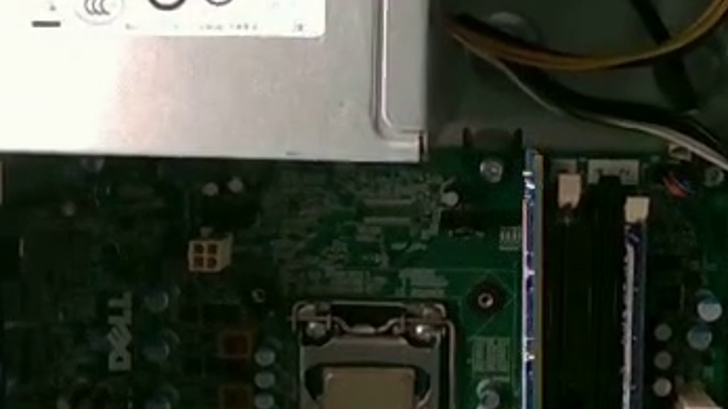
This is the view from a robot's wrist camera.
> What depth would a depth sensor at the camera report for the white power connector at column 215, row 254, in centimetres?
26.7cm
